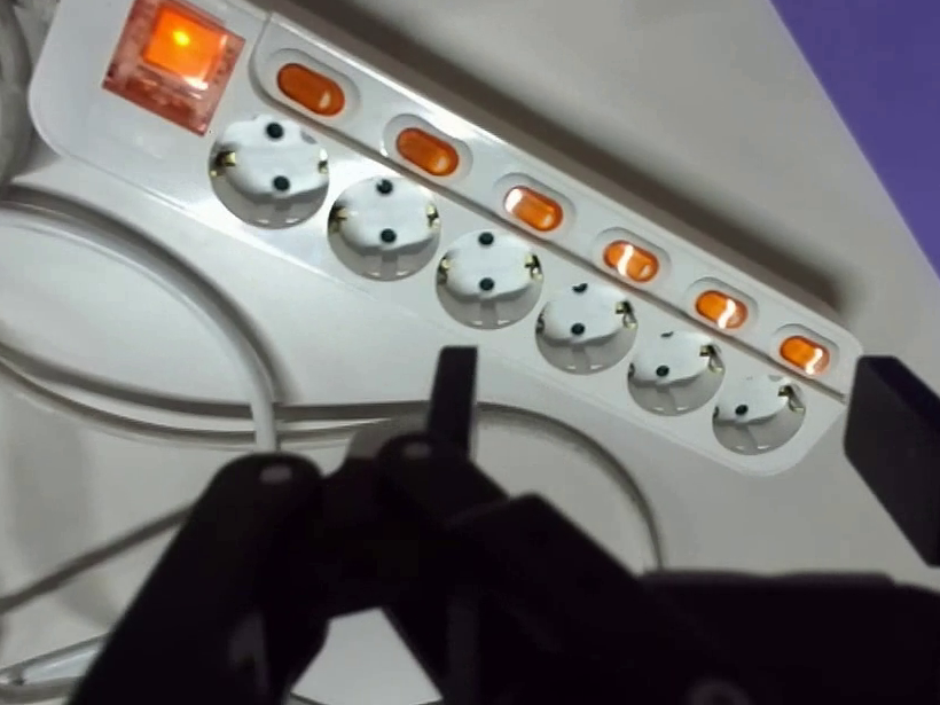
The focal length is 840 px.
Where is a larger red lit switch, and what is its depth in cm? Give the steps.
Location: (178, 53)
Edges: (150, 111), (195, 7)
Size in the image = sqrt((195 - 150)^2 + (111 - 7)^2) = 113 px
Physical size: about 3.6 cm
Depth = focal length * physical size / size in the image = 840 * 3.6 / 113 = 26.8 cm
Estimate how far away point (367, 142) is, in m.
0.282
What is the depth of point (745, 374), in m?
0.338
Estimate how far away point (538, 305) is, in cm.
31.5
